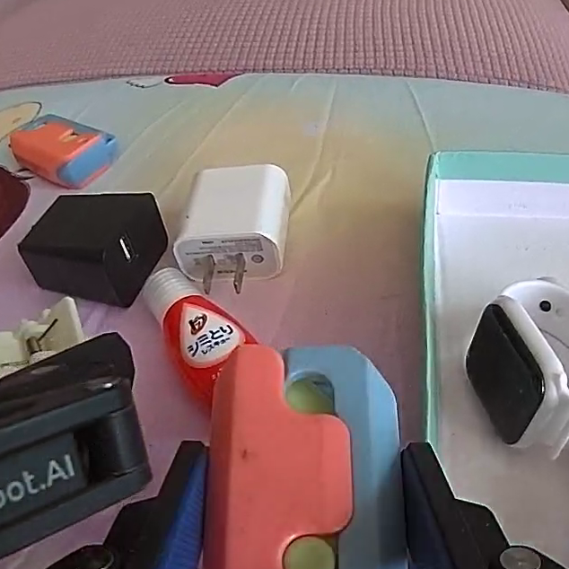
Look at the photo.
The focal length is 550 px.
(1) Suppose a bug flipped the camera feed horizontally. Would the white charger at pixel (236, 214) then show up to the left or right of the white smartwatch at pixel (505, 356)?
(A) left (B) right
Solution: B
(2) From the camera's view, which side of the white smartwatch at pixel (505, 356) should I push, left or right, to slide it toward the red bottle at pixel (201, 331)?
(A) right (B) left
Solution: A
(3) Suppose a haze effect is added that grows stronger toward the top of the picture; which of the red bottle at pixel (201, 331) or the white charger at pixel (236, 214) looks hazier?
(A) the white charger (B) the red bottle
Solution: A
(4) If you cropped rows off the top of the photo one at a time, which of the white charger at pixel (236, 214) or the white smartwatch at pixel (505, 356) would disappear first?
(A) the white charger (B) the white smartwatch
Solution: A
